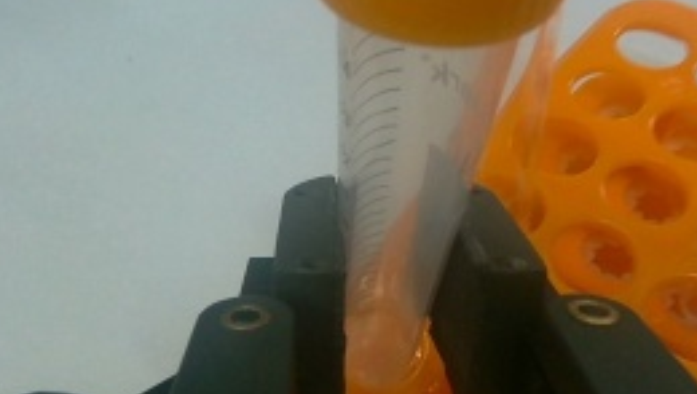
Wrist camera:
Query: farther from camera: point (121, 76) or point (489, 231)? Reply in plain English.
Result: Point (121, 76), I'd say.
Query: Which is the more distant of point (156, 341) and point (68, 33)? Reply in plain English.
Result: Farther: point (68, 33)
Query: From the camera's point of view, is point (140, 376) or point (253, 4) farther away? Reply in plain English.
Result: Point (253, 4) is farther.
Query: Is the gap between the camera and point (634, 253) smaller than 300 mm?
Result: yes
